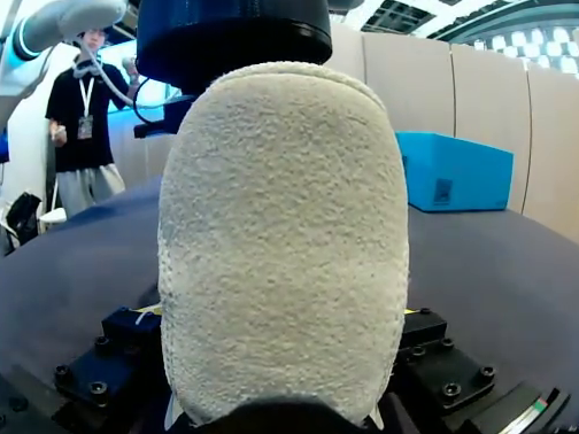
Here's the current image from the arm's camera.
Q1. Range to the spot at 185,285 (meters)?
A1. 0.05 m

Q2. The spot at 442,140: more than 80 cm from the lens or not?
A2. no

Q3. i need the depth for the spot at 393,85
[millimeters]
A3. 1627 mm

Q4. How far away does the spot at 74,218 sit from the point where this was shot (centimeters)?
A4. 30 cm

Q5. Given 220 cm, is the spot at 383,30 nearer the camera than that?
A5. no

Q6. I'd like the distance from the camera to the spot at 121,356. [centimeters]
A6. 5 cm

